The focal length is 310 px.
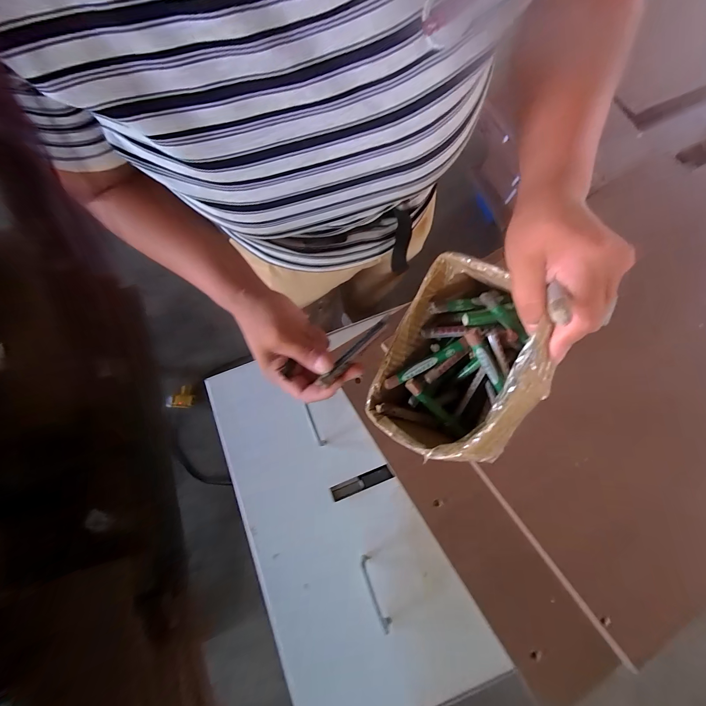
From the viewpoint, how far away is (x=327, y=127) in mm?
205

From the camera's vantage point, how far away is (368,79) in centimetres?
18.8

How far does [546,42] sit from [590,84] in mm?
60

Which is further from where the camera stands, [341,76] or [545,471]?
[545,471]

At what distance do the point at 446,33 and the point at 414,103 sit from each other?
3.5 cm

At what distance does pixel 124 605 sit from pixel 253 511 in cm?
34.0

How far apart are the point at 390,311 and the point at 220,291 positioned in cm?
32.2

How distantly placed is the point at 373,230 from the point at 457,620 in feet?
2.099

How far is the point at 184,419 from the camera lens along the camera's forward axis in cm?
117.8

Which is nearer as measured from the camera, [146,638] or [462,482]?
[462,482]

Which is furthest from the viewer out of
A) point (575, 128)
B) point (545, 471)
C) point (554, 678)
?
point (545, 471)

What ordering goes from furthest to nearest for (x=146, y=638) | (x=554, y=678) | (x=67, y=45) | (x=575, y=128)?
(x=146, y=638) → (x=554, y=678) → (x=575, y=128) → (x=67, y=45)

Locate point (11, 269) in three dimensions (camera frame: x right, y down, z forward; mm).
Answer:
(-900, -220, 805)

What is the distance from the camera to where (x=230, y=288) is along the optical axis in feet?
1.068

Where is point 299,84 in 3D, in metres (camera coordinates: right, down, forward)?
(-0.032, -0.161, 0.184)

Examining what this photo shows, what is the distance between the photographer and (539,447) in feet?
1.813

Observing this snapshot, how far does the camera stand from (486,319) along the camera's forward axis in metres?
0.333

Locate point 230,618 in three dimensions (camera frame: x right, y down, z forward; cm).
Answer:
(-37.7, 81.9, 94.3)

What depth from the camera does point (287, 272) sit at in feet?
1.500

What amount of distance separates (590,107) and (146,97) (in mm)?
324

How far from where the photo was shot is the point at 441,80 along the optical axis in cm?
19.3

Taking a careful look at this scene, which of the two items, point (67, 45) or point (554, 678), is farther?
point (554, 678)

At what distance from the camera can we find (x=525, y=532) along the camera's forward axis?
0.444 metres
